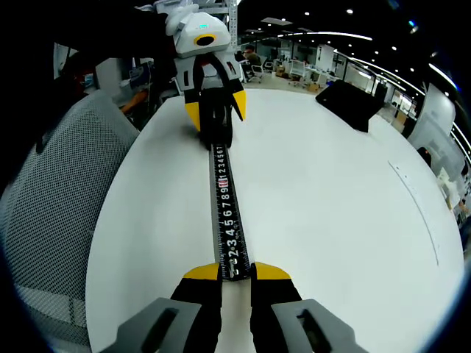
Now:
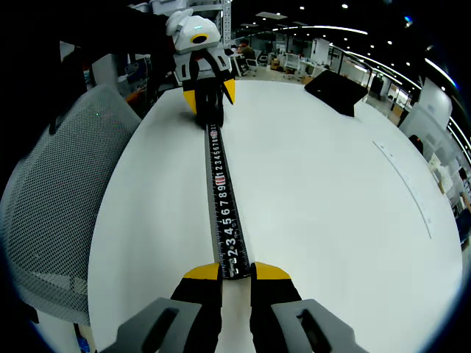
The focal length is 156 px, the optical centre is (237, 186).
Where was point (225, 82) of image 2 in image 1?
[235, 94]
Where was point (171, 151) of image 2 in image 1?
[171, 176]
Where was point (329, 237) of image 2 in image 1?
[345, 284]
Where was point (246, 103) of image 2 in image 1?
[254, 114]
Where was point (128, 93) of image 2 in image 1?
[129, 99]
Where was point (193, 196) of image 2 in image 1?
[196, 240]
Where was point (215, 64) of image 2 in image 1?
[223, 71]
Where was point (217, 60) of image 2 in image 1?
[226, 67]
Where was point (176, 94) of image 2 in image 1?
[177, 105]
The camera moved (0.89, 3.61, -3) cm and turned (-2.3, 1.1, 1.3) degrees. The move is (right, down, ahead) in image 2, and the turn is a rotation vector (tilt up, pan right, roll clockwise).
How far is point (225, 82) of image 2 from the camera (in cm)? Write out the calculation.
Match in image 1: (235, 94)
Lens distortion: too large to triangulate
Estimated depth ≈ 23.3 cm
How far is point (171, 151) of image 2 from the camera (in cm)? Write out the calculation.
Match in image 1: (171, 176)
Lens distortion: too large to triangulate
Estimated depth ≈ 22.6 cm
